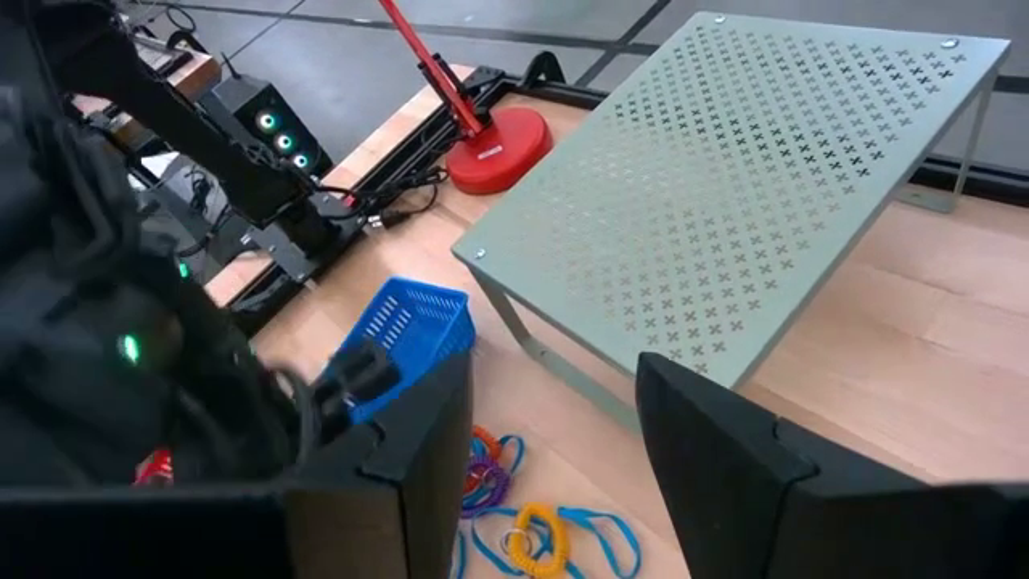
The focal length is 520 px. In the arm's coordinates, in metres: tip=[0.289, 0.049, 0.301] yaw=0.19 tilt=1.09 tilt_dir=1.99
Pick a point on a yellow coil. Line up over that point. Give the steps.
Yellow coil: pixel (520, 555)
Going straight down, the gripper lands: below the image
Offset right in the image ≈ -0.136 m
Offset up in the image ≈ 0.035 m
Image right, in the arm's axes = (cos(yaw), sin(yaw)) = (cos(0.19), sin(0.19)) = (0.982, 0.189)
Image up, in the arm's axes = (-sin(yaw), cos(yaw)) = (-0.189, 0.982)
Move = offset right × image right + offset up × image up = -0.136 × (0.982, 0.189) + 0.035 × (-0.189, 0.982) = (-0.140, 0.009) m
Goal = tip + move = (0.289, 0.049) + (-0.140, 0.009) = (0.149, 0.058) m
Distance to move = √((-0.140)² + 0.009²) = 0.140 m
Already lined up (within 0.02 m)? 0.140 ≥ 0.02, so no
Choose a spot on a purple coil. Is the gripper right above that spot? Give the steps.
Purple coil: pixel (494, 475)
Going straight down, the gripper lands: below the image
Offset right in the image ≈ -0.157 m
Offset up in the image ≈ 0.096 m
Image right, in the arm's axes = (cos(yaw), sin(yaw)) = (cos(0.19), sin(0.19)) = (0.982, 0.189)
Image up, in the arm's axes = (-sin(yaw), cos(yaw)) = (-0.189, 0.982)
Move = offset right × image right + offset up × image up = -0.157 × (0.982, 0.189) + 0.096 × (-0.189, 0.982) = (-0.172, 0.065) m
Goal = tip + move = (0.289, 0.049) + (-0.172, 0.065) = (0.117, 0.114) m
Distance to move = √((-0.172)² + 0.065²) = 0.184 m
Lined up (within 0.02 m)? 0.184 ≥ 0.02, so no
